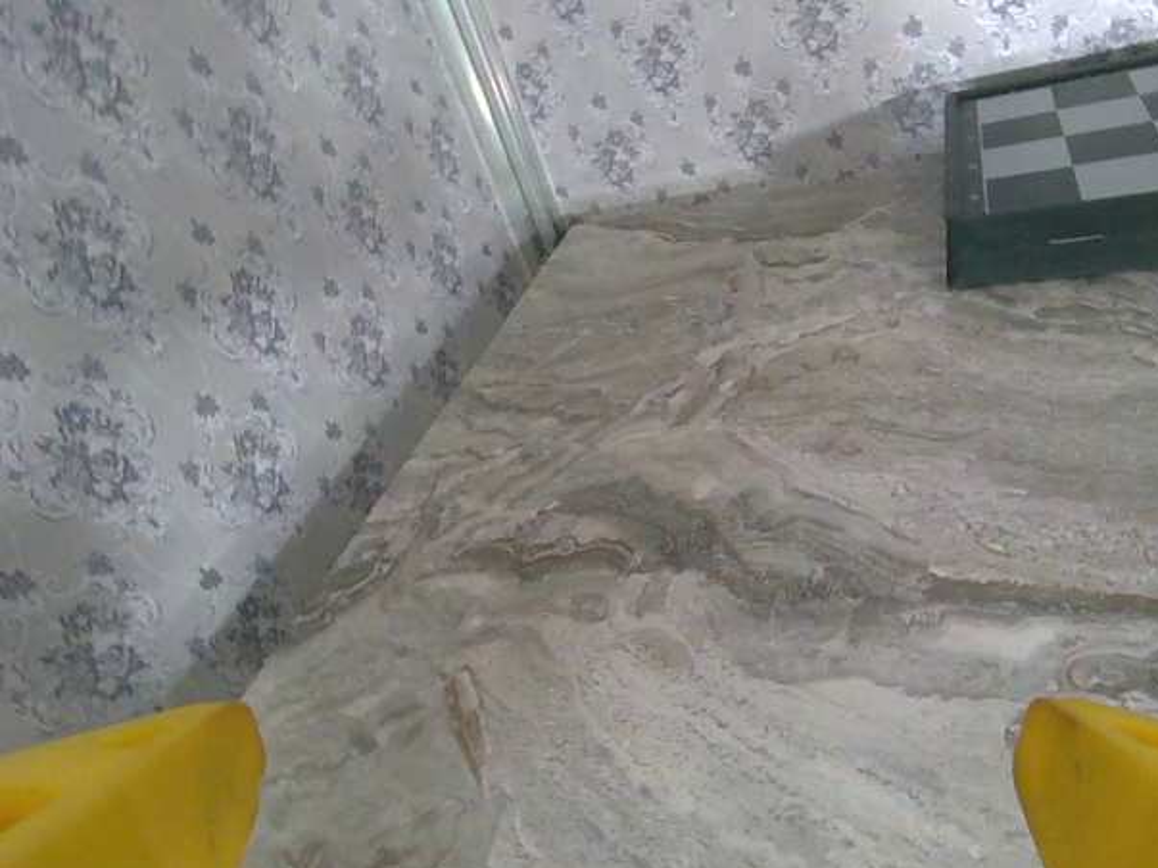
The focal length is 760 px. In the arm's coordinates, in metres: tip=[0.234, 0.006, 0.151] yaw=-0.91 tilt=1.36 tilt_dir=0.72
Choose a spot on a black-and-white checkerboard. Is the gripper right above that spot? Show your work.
Black-and-white checkerboard: at (1145, 129)
Spot straight below the gripper: below the image
Error right in the image ≈ 0.248 m
Error up in the image ≈ 0.355 m
Image right, in the arm's axes = (cos(yaw), sin(yaw)) = (cos(-0.91), sin(-0.91)) = (0.614, -0.790)
Image up, in the arm's axes = (-sin(yaw), cos(yaw)) = (0.790, 0.614)
Move = error right × image right + error up × image up = 0.248 × (0.614, -0.790) + 0.355 × (0.790, 0.614) = (0.433, 0.022) m
New position = tip + move = (0.234, 0.006) + (0.433, 0.022) = (0.667, 0.028) m
Distance to move = √(0.433² + 0.022²) = 0.434 m
Lined up (within 0.02 m)? 0.434 ≥ 0.02, so no
